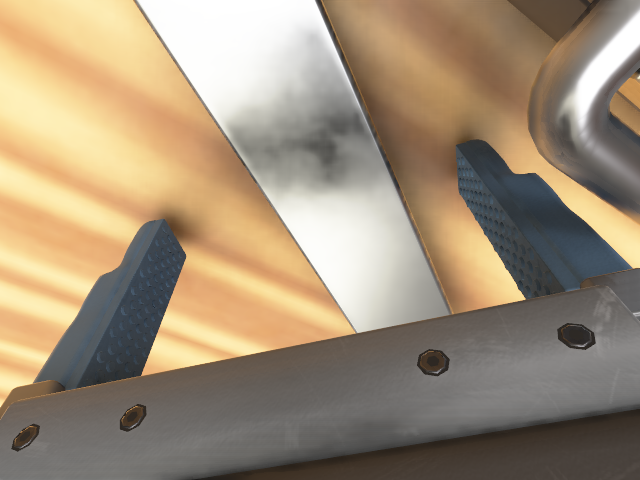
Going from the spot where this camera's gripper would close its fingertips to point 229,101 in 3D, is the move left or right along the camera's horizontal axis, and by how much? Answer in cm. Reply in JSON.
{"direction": "left", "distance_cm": 2.3}

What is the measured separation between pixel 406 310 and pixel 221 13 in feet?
0.43

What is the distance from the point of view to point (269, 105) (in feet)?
0.39

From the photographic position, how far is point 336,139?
127 mm

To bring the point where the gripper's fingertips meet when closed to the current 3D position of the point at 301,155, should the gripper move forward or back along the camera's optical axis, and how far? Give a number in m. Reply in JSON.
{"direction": "back", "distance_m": 0.024}

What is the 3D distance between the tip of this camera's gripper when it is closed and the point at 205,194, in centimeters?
4.2

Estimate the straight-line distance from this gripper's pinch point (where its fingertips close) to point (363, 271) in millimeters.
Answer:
34

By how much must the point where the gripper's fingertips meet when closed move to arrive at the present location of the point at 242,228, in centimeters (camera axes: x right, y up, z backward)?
(-2.9, -0.9, -1.4)

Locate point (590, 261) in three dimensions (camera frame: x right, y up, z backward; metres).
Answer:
(0.057, -0.004, -0.084)

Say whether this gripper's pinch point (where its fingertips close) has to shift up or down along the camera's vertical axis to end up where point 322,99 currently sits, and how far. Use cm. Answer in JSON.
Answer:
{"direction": "up", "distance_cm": 2.8}

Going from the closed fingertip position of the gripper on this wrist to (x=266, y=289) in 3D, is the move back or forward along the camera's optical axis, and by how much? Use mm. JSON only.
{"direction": "forward", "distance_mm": 36}

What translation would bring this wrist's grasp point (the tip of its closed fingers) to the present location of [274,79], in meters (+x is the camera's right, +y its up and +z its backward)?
(-0.009, 0.033, 0.038)

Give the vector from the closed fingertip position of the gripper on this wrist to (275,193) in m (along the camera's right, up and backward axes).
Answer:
(-0.011, 0.002, 0.016)

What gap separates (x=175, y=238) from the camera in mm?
160

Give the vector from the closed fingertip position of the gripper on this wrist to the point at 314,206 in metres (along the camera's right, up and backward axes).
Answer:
(0.002, -0.002, 0.012)

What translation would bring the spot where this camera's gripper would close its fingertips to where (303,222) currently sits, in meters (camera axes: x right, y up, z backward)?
(-0.002, -0.007, 0.008)

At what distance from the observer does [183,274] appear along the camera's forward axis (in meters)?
0.18

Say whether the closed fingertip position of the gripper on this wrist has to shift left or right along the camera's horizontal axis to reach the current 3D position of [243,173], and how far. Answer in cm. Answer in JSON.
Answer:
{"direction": "left", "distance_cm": 2.5}

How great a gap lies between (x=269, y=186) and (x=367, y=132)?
0.122 ft

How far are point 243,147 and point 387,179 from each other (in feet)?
0.16
